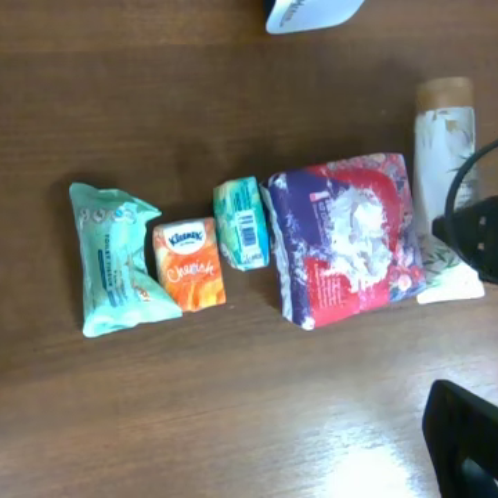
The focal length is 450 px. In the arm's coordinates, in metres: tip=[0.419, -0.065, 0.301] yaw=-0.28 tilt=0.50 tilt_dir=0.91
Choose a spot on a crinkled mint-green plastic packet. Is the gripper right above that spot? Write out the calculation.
Crinkled mint-green plastic packet: pixel (126, 299)
Going straight down, the gripper lands at: (137, 293)
Offset right in the picture ≈ -0.008 m
Offset up in the picture ≈ -0.004 m
Picture right, in the arm's axes = (cos(yaw), sin(yaw)) = (cos(-0.28), sin(-0.28)) = (0.961, -0.276)
Picture up, in the arm's axes = (-sin(yaw), cos(yaw)) = (0.276, 0.961)
Move = offset right × picture right + offset up × picture up = -0.008 × (0.961, -0.276) + (-0.004) × (0.276, 0.961) = (-0.009, -0.002) m
New position = tip + move = (0.419, -0.065) + (-0.009, -0.002) = (0.410, -0.067) m
Length of the move = √((-0.009)² + (-0.002)²) = 0.009 m
Lined up (within 0.02 m)? 0.009 < 0.02, so yes
